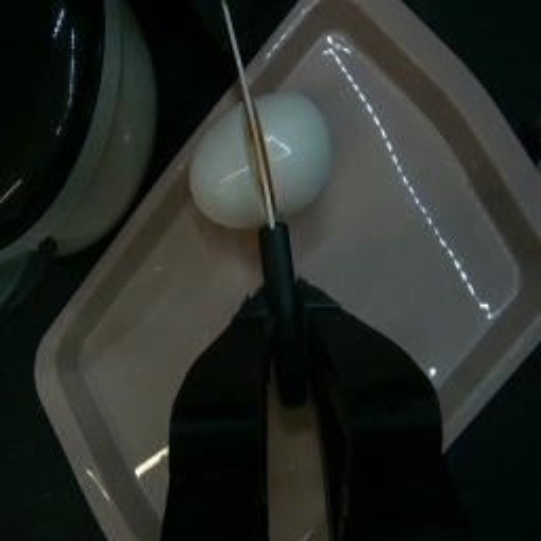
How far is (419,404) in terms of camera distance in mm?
73

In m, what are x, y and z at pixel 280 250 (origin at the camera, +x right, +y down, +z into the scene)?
(0.003, -0.005, 0.126)

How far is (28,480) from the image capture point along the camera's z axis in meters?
0.172

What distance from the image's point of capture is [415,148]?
0.151 metres

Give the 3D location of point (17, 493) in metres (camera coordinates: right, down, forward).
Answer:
(-0.133, 0.088, 0.172)

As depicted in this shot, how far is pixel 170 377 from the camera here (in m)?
0.161

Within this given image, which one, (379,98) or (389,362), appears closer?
(389,362)

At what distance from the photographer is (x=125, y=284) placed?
0.166 metres

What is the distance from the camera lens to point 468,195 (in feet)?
0.482

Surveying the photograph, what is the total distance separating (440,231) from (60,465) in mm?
206

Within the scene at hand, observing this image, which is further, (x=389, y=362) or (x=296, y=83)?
(x=296, y=83)

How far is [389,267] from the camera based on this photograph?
0.150 m

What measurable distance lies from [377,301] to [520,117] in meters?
0.089

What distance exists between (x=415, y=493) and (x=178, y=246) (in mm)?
129

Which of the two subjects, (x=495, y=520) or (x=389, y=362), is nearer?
(x=389, y=362)

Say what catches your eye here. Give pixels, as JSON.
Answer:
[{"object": "knife", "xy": [273, 265]}, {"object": "egg", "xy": [299, 155]}]

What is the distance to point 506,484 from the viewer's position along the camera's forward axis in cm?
14.2

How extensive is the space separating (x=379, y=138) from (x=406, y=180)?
0.76 inches
